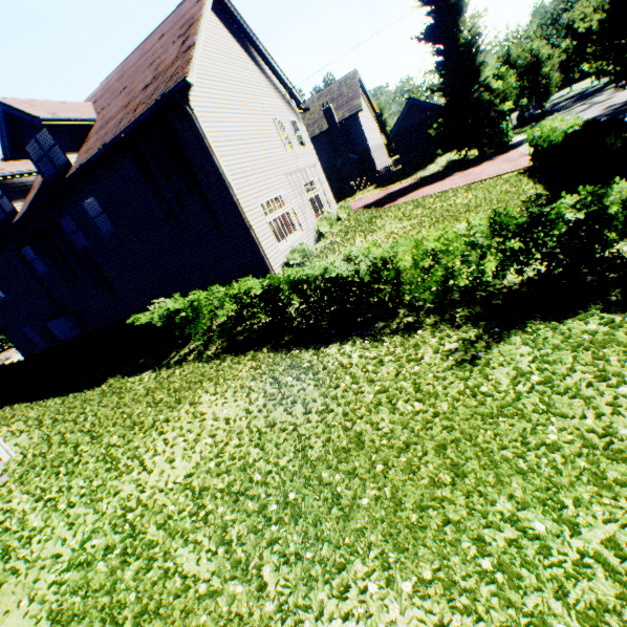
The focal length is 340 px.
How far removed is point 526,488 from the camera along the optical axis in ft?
11.1

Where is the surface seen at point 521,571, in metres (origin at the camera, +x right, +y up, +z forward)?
(1.70, -2.11, 2.78)

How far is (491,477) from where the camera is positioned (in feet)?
11.8

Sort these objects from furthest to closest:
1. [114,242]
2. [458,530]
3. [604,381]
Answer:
[114,242] → [604,381] → [458,530]

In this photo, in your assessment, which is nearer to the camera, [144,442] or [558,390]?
[558,390]

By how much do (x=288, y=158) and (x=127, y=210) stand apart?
783 centimetres

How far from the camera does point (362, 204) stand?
26092 mm

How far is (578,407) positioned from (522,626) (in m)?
2.48

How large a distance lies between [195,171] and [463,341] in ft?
34.9

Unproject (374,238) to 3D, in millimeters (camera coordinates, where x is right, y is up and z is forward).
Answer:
(2530, 3107, 13967)

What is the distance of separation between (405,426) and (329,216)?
14.8 m

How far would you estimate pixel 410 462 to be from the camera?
13.0 ft

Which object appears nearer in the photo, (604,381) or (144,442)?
(604,381)

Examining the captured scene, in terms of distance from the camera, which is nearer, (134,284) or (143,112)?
(143,112)

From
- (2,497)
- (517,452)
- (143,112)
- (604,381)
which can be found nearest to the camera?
(517,452)

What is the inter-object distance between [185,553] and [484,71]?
3287cm

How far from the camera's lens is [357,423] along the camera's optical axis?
4.85m

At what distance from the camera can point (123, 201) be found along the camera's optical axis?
13445mm

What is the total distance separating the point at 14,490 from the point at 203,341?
5.07 meters

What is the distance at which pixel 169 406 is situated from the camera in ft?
23.5

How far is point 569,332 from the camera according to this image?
207 inches

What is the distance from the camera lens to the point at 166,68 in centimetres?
1170

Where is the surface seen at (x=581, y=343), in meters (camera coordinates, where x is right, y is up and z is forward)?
(3.84, -0.43, 4.90)
